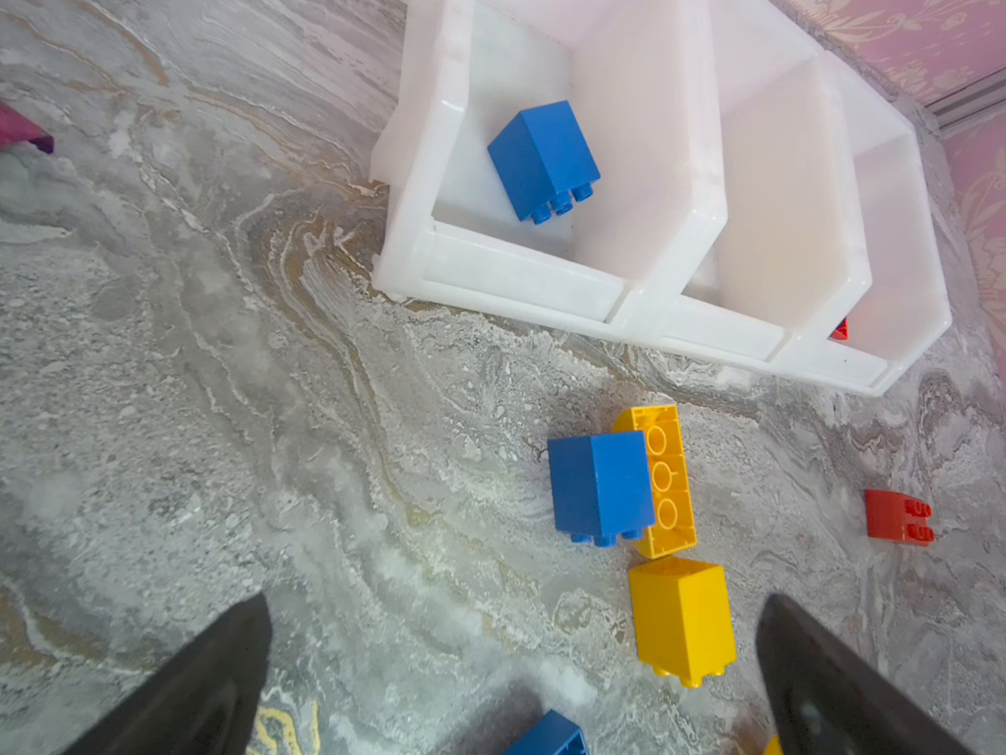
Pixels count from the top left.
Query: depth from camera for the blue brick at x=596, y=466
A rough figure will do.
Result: Roughly 8 inches.
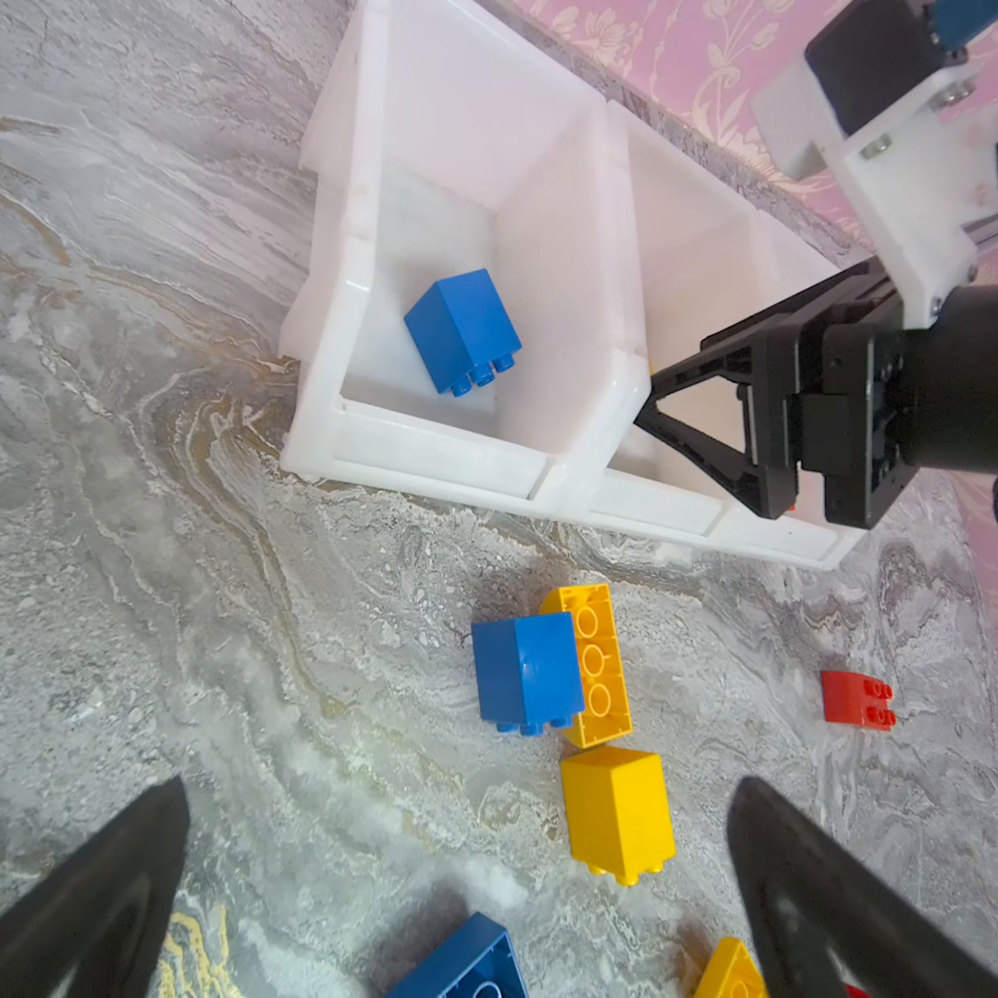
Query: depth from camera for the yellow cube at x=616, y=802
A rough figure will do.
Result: Roughly 9 inches.
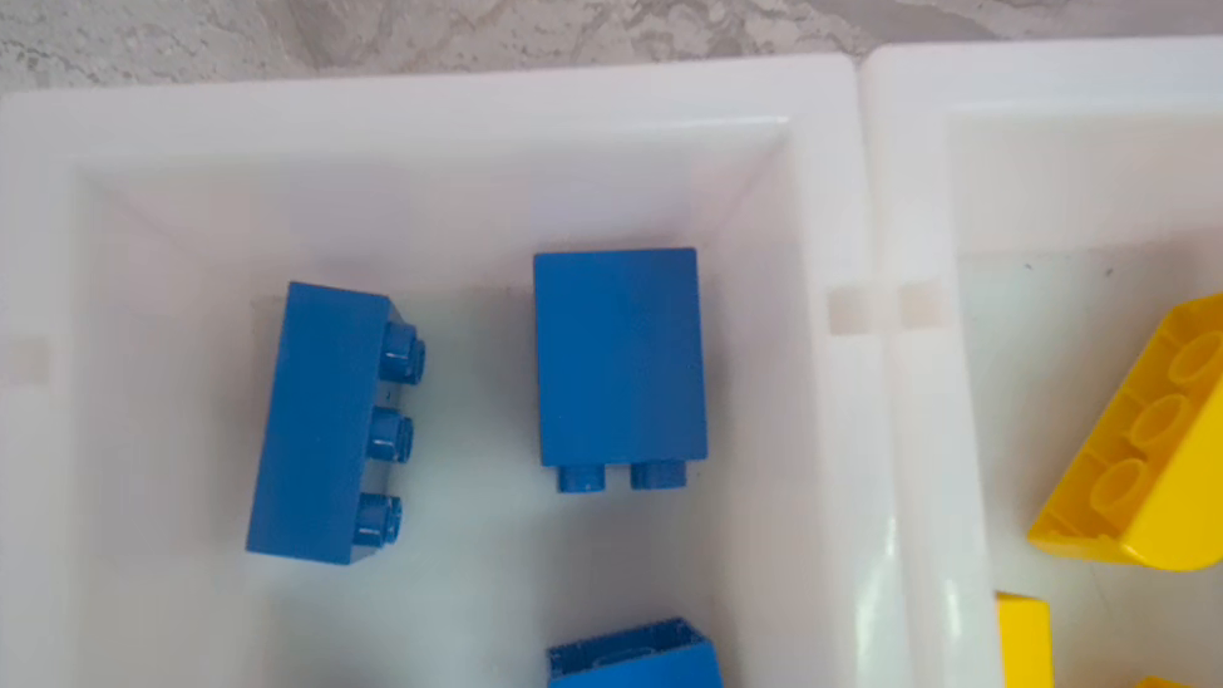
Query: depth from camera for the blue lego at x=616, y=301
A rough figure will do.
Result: Roughly 6 inches.
